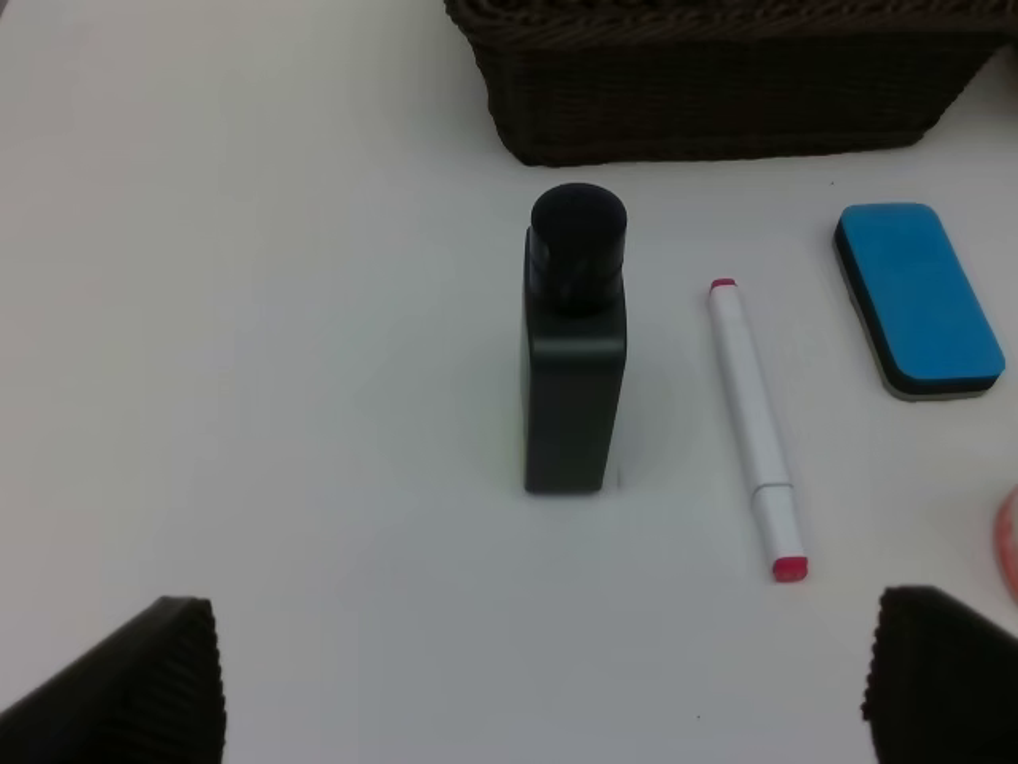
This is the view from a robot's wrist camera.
[request] Suppose you tipped the photo onto its side so its top edge faced right. Which of the white marker at (756, 427) or the blue eraser at (918, 296) would sit nearer the right edge?
[reply] the blue eraser
[request] Viewing this photo on a small screen that starts at the top and scrolls down, which of the blue eraser at (918, 296) or the white marker at (756, 427) comes into view last?
[reply] the white marker
[request] Is it true or false that the dark green pump bottle at (573, 358) lies on the side of the blue eraser at (918, 296) opposite the left?
[reply] false
[request] Does the dark green pump bottle at (573, 358) sit sideways between the white marker at (756, 427) and the image's right edge?
[reply] no
[request] If the blue eraser at (918, 296) started tipping sideways toward the white marker at (756, 427), which side of the blue eraser at (918, 296), right or left as the camera sees it, would need a brace?
[reply] left
